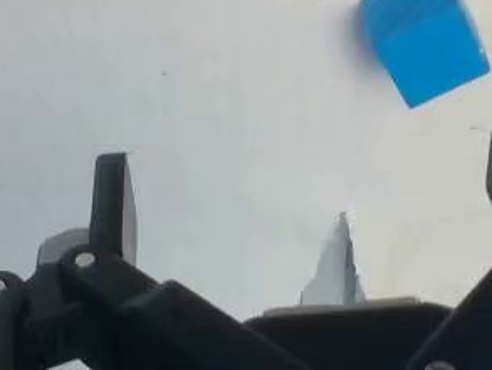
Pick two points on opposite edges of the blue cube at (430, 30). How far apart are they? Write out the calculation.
Physical size ≈ 4.9 cm
Opposite edges: (379, 55), (468, 13)
Size in the image = √((468 − 379)² + (55 − 13)²) = 98 px
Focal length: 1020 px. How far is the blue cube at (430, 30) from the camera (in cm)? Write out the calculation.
Distance from the camera = focal length × physical size / size in the image = 1020 × 4.9 / 98 = 51.0 cm
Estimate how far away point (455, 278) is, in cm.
74.4
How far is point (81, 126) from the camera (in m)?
0.652
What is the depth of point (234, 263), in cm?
73.6
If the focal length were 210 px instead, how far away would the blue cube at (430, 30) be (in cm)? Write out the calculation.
Distance from the camera = focal length × physical size / size in the image = 210 × 4.9 / 98 = 10.5 cm
